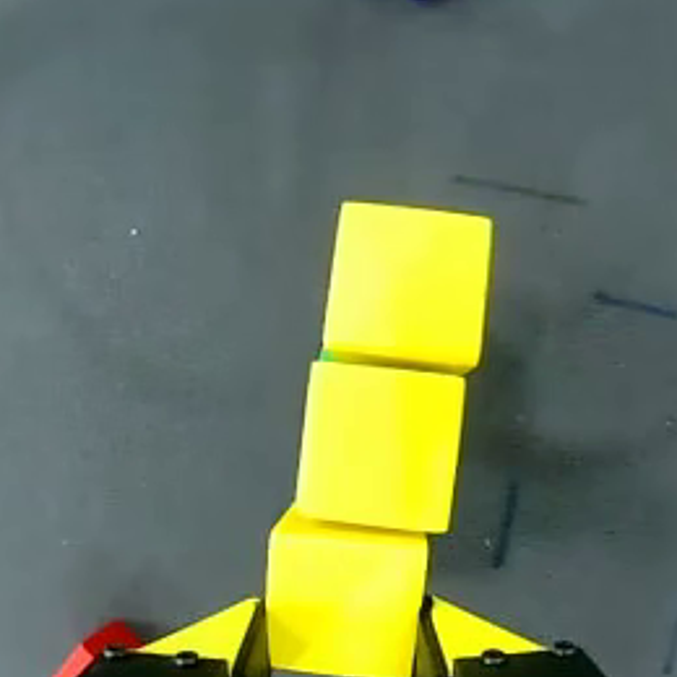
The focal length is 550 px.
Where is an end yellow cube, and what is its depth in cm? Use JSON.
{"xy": [347, 587], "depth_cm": 10.2}
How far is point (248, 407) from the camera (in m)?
0.19
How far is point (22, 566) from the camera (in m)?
0.20
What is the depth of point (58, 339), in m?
0.20
